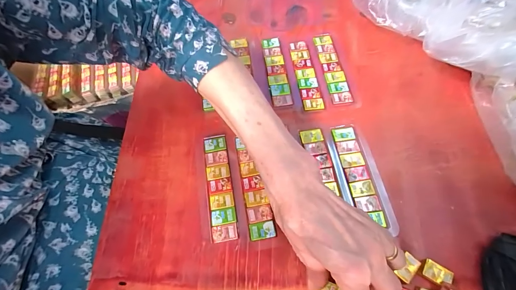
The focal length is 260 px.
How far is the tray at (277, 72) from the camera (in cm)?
35.9
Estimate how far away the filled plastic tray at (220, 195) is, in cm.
29.2
